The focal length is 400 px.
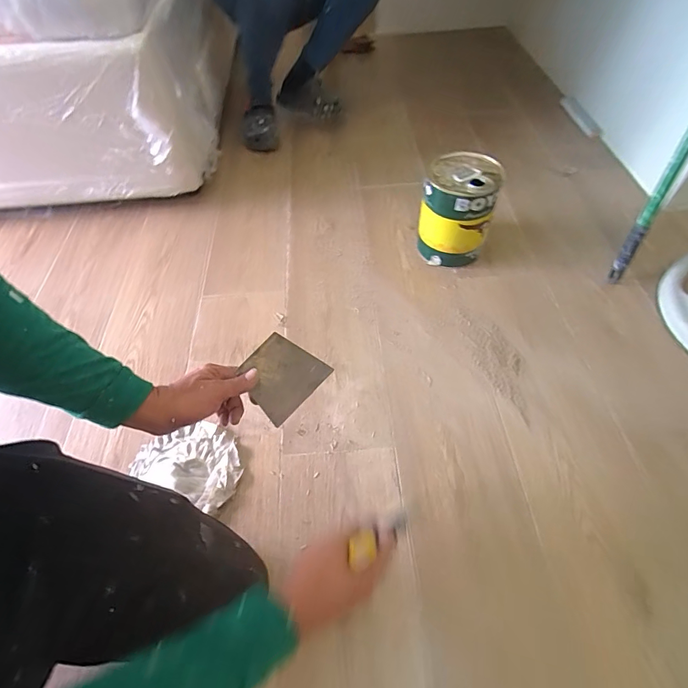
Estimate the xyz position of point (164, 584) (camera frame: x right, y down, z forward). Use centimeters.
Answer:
(-19.9, 26.7, 44.7)

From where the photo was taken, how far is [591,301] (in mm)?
876

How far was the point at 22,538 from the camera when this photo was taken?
39.1 cm

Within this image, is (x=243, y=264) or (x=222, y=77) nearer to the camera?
(x=243, y=264)

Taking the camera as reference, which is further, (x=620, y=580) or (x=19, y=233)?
(x=19, y=233)

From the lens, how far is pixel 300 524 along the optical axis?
647 millimetres

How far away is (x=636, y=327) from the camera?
84.7 centimetres

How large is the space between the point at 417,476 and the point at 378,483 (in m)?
0.068

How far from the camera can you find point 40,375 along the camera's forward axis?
392mm

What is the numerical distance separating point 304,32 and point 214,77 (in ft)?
1.135

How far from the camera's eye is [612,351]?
0.816 m

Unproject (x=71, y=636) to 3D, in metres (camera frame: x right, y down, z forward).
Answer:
(-0.263, 0.282, 0.390)

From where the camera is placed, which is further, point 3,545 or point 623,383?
point 623,383

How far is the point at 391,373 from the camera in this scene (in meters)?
0.806

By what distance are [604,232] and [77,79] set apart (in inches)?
48.49

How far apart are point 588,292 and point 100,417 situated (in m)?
0.943

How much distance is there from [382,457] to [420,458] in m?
0.066

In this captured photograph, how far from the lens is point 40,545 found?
1.305ft

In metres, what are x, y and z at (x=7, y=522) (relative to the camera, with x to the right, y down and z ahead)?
(-0.323, 0.172, 0.388)

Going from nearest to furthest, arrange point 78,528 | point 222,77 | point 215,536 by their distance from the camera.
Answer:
point 78,528 → point 215,536 → point 222,77

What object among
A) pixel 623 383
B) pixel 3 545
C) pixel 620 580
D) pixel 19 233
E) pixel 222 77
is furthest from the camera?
pixel 222 77

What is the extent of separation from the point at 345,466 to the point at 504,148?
3.630ft

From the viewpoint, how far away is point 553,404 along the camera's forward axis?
0.754 m
